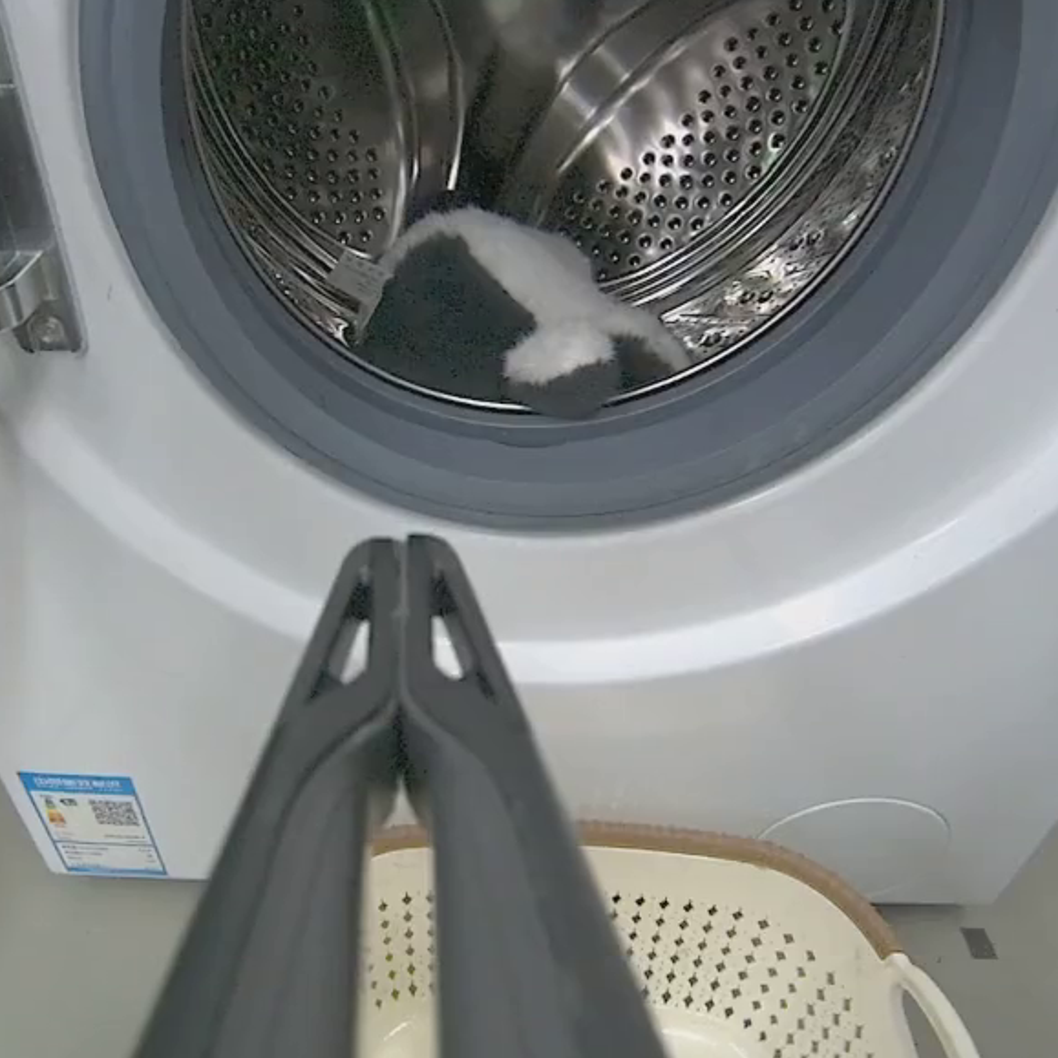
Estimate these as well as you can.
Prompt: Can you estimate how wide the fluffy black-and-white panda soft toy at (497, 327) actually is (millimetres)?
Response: 172 mm

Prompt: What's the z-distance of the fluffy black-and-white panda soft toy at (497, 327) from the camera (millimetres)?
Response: 506 mm

